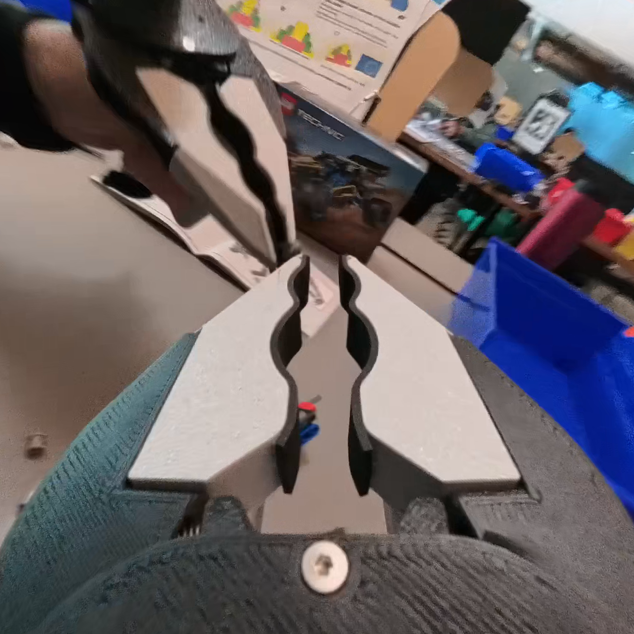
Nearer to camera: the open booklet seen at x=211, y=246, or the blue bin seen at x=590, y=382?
open booklet
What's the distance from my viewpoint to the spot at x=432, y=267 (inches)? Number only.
24.6
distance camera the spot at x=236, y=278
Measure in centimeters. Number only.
36.3
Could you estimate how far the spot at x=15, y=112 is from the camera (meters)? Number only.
0.216
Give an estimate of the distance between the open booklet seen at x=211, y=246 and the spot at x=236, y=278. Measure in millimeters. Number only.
55
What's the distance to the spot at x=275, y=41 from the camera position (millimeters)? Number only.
531
